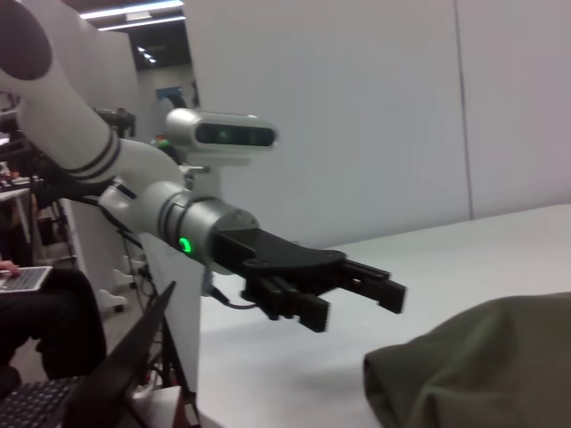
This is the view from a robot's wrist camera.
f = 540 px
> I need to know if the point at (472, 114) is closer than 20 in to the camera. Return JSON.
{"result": false}
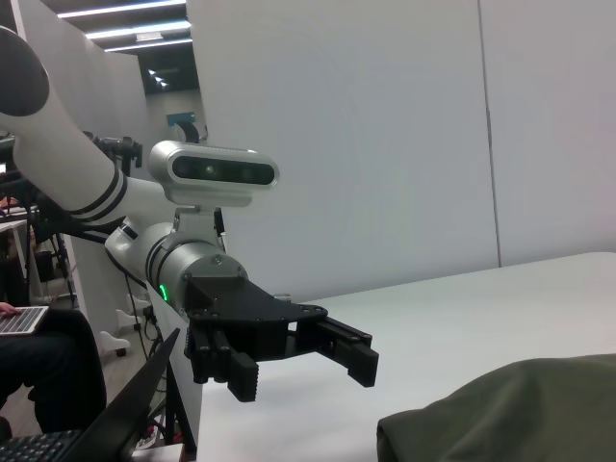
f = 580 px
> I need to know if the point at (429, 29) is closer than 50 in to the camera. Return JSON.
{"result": true}
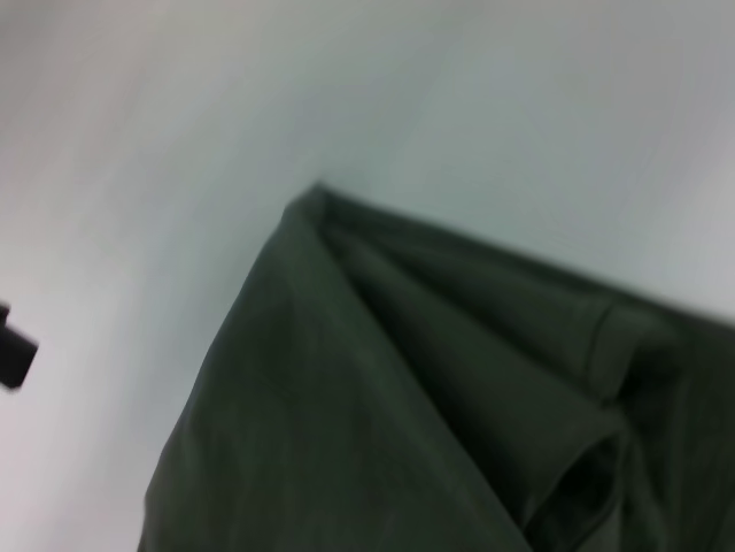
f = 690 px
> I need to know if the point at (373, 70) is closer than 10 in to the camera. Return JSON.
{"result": false}
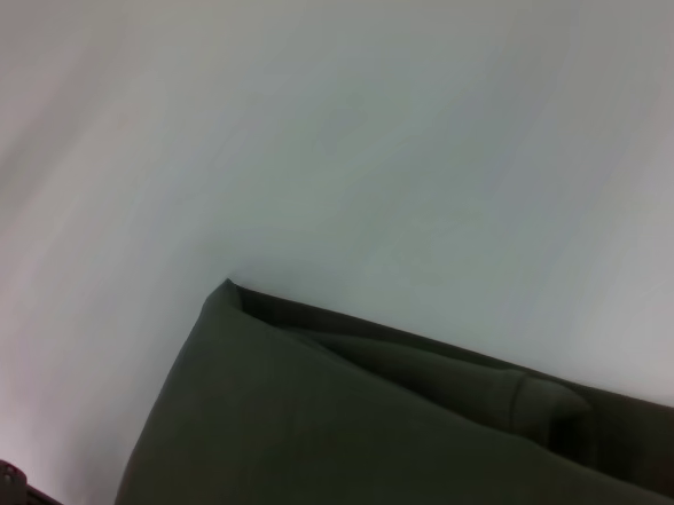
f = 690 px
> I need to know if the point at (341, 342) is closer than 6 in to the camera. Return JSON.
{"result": false}
